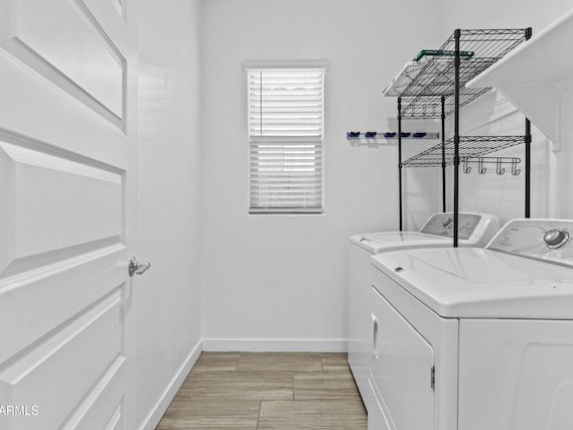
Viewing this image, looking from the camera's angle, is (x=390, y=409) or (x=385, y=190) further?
(x=385, y=190)

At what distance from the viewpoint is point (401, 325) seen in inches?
43.5

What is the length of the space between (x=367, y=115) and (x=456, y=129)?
1.09 meters

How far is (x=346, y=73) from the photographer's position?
2.68m

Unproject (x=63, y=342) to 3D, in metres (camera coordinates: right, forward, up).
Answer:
(-0.42, 0.72, -0.24)

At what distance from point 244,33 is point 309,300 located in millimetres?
1983

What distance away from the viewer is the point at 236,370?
7.87ft

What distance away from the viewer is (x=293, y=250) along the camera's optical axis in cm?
273

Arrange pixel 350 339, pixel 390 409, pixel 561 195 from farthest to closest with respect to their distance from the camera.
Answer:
pixel 350 339
pixel 561 195
pixel 390 409

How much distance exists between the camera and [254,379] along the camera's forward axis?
89.1 inches

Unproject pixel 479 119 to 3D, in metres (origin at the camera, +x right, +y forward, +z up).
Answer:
(1.13, 2.17, 0.56)

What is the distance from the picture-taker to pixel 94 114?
0.84 metres

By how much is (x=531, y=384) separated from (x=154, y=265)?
152 centimetres

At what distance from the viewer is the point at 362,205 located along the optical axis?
2699 millimetres

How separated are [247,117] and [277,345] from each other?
1.67m

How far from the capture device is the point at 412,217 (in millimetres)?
2687

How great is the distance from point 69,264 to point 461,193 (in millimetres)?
2381

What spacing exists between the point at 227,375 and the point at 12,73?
2145 mm

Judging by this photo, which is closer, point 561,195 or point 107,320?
point 107,320

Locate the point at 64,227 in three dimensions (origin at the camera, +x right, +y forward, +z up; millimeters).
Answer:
(-424, 717, -23)

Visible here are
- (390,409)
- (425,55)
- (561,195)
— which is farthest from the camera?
(425,55)

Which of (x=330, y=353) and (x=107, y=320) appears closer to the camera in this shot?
(x=107, y=320)

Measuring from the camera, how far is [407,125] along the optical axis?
8.80 ft
